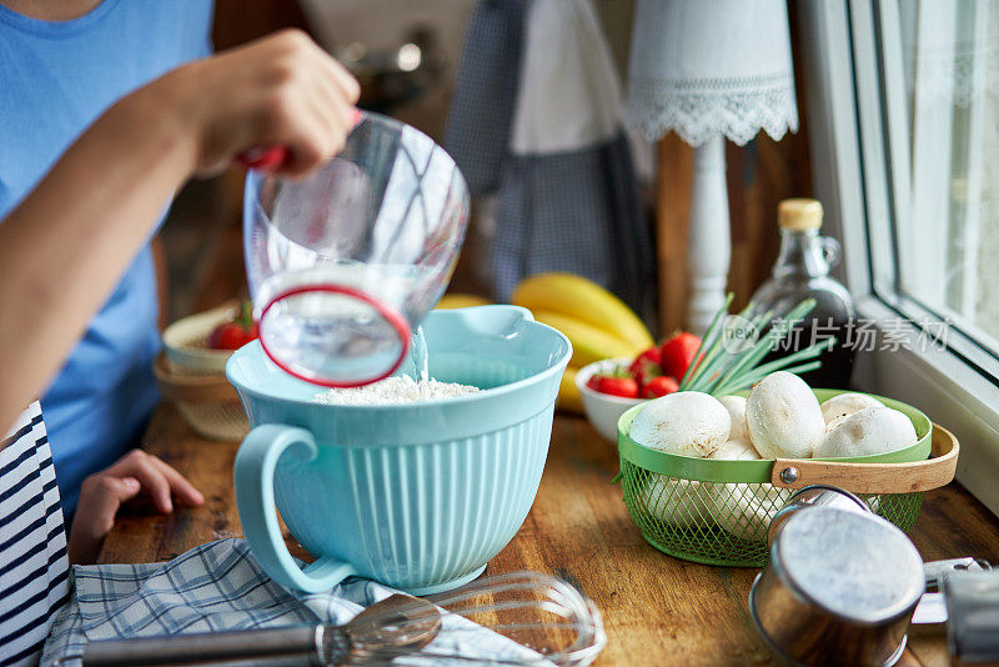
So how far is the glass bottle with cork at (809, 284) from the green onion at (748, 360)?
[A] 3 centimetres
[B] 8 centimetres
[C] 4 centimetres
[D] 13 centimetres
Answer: D
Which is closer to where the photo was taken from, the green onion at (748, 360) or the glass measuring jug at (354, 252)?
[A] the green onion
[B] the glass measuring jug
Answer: B
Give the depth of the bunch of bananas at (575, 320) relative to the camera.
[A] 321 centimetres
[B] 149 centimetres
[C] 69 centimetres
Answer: B
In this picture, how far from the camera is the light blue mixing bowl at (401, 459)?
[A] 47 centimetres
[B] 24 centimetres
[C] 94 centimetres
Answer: C
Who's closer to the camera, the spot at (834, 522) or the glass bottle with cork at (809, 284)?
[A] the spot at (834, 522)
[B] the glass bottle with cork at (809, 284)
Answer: A
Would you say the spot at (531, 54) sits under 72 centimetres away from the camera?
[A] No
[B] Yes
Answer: A
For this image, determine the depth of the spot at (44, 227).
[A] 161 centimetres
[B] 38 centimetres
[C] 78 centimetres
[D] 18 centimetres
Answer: C
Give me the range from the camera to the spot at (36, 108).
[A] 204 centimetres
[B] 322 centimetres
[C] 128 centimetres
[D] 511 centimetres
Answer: C
